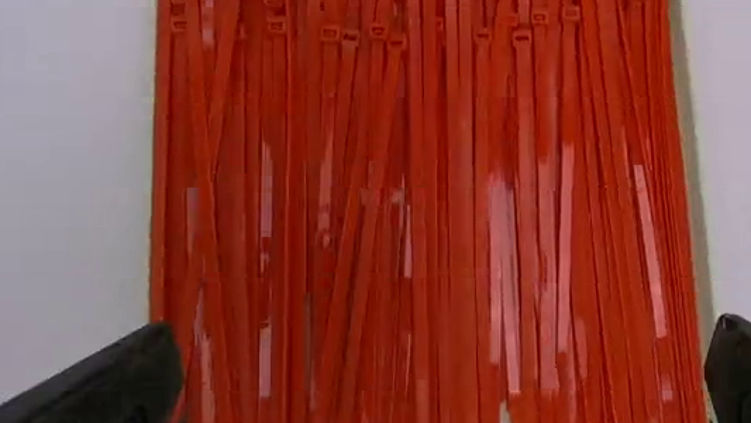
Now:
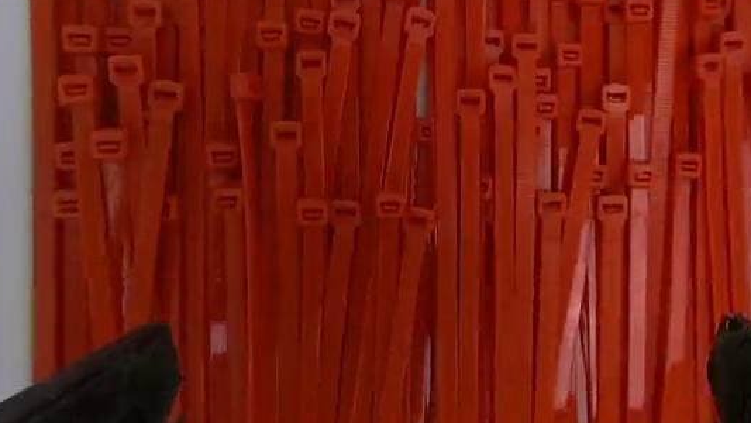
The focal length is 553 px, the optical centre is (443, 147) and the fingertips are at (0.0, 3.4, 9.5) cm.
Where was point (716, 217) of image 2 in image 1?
[592, 46]
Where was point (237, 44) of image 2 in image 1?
out of view
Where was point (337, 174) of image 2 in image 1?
[345, 14]
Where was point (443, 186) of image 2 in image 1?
[412, 23]
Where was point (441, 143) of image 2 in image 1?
out of view
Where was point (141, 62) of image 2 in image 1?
out of view
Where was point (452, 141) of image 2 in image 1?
out of view
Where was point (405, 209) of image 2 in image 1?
[387, 34]
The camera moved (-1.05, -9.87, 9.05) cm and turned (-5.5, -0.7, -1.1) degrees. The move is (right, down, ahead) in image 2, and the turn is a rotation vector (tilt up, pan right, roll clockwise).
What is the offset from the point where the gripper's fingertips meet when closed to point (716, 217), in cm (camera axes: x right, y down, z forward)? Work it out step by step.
Match in image 1: (592, 46)
Lens distortion: small
With the camera's turn undone = (592, 46) rotated by (5.5, 0.7, 1.1) degrees = (605, -7)
Shift in y = -7 - 217 = -224 px
Pixels from centre = -7 - 147 = -154 px
Depth = (focal length * move down - pixels from centre * move ahead) / shift = (553 * (-9.87) - (-154) * 9.05) / (-224) = (-5458.11 - (-1393.7)) / (-224) = -4064.41 / (-224) = 18.1 cm
Right of the camera = (x - centre x) * depth / focal length = (716 - 443) * 18.1 / 553 = 8.9 cm
Down from the camera = (y - centre y) * depth / focal length = (217 - 147) * 18.1 / 553 = 2.3 cm
Offset = (right, down, depth) - fingertips = (8.9, 2.3, 18.1) - (0.0, 3.4, 9.5) = (8.9, -1.1, 8.6) cm
Between the fingers? no
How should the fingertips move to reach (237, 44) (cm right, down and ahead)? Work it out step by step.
Match in image 1: out of view, so can't triangulate
Estimated depth ≈ 16.5 cm
Right of the camera = (x - centre x) * depth / focal length = (237 - 443) * 16.5 / 553 = -6.1 cm
Down from the camera = (y - centre y) * depth / focal length = (44 - 147) * 16.5 / 553 = -3.1 cm
Offset = (right, down, depth) - fingertips = (-6.1, -3.1, 16.5) - (0.0, 3.4, 9.5) = (-6.1, -6.5, 7.0) cm
Between the fingers? no
